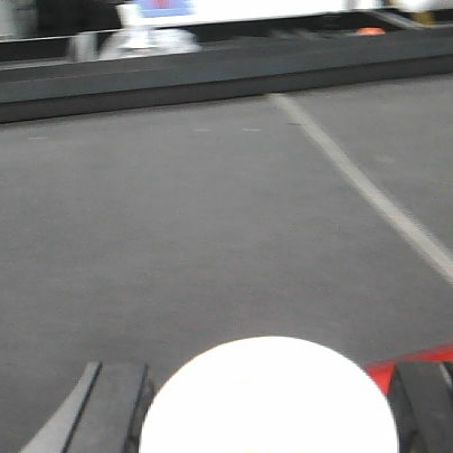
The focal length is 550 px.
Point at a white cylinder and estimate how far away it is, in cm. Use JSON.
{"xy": [283, 402], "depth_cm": 11.4}
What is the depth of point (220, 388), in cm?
11.1
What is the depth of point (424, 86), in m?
1.27
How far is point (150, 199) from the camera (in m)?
0.84
